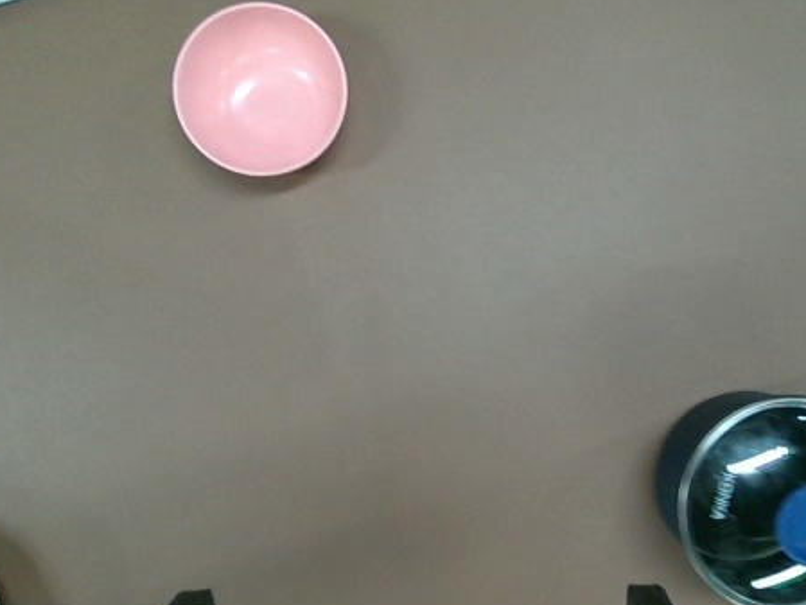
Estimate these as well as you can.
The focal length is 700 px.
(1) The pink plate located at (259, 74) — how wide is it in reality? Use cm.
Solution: 14.1 cm
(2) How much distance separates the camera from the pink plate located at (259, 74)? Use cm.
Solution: 59.3 cm
